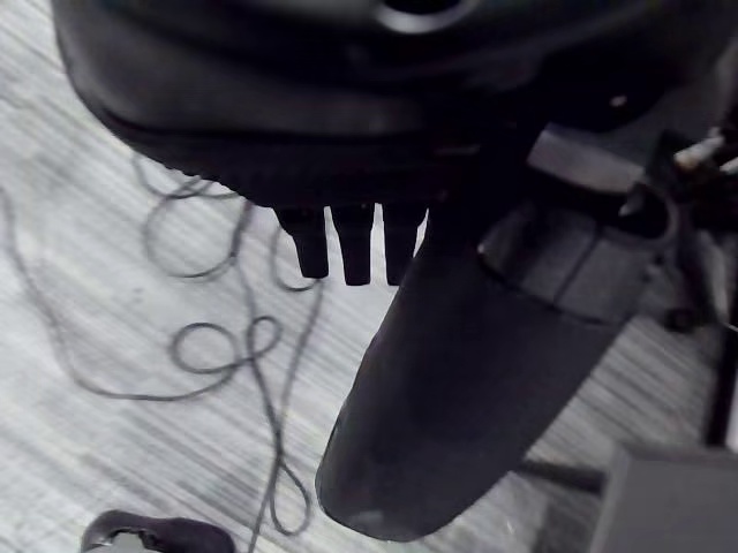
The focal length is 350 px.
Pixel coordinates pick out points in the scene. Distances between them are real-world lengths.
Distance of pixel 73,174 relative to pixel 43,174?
39 millimetres
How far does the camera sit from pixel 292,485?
556 millimetres
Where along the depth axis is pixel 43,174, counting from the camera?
536 millimetres
